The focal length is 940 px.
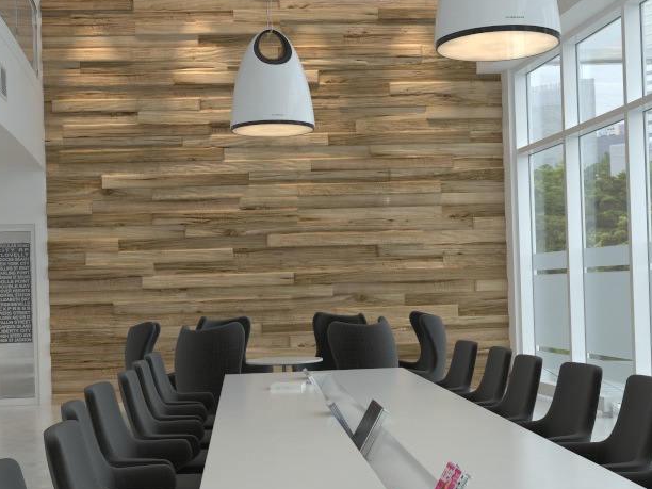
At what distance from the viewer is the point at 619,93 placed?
10.1m

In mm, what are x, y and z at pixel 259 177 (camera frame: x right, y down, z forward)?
(-891, -898, 12749)

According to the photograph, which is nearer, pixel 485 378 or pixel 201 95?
pixel 485 378

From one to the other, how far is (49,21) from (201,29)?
2.00 metres

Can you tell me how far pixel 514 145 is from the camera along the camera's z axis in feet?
41.6

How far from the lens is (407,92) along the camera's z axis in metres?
12.9

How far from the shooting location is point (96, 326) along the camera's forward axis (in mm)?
12523

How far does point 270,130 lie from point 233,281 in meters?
3.29

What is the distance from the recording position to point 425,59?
12.9 metres

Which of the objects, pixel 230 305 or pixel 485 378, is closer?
pixel 485 378

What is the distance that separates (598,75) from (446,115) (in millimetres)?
2701

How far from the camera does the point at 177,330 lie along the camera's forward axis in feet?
41.3

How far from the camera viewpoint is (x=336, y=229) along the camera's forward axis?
41.8 feet

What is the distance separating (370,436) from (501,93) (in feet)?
29.6

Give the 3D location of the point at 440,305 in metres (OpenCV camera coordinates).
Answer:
(1.56, 0.83, 12.77)

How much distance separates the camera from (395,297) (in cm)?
1276

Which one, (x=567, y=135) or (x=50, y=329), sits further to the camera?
(x=50, y=329)

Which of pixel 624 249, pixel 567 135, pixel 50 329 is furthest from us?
pixel 50 329

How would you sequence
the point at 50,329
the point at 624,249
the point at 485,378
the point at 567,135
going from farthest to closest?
the point at 50,329 → the point at 567,135 → the point at 624,249 → the point at 485,378

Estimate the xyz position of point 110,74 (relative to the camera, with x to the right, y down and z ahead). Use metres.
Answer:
(-2.86, -2.26, 12.71)

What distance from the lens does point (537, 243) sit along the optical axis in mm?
12379

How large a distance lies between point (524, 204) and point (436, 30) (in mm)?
6370

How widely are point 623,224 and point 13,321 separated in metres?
7.88
